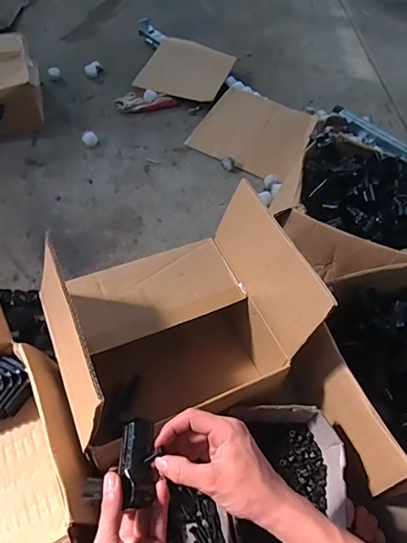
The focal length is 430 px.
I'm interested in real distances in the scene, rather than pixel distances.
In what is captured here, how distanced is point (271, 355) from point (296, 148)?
64.0cm

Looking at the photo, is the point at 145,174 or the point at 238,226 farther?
the point at 145,174

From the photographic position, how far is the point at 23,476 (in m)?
0.581

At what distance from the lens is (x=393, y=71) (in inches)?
58.78

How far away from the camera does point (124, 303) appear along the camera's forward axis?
69.7 centimetres

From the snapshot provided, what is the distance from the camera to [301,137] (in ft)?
3.770

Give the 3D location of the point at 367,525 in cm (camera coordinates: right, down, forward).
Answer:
(23.6, 36.5, 62.4)

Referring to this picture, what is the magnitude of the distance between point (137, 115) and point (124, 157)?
19.1cm

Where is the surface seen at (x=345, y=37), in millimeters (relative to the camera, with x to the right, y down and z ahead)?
(521, -856, 1585)

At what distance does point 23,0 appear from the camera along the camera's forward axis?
1588mm

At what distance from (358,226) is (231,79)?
2.211 feet

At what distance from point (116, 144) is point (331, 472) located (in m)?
0.915

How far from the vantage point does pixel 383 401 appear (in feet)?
2.452

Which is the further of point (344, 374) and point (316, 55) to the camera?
point (316, 55)

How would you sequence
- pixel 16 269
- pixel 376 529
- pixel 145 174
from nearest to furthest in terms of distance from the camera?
1. pixel 376 529
2. pixel 16 269
3. pixel 145 174

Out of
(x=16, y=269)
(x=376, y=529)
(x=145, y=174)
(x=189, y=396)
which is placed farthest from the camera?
(x=145, y=174)

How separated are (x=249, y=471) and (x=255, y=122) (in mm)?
982

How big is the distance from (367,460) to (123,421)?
37.5 cm

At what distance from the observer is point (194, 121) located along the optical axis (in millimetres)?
1229

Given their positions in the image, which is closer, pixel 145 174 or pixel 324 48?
pixel 145 174

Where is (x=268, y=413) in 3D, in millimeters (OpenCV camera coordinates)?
(98, 213, 651)

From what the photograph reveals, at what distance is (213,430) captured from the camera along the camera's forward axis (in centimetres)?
42.7

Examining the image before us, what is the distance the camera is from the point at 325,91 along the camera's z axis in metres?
1.374
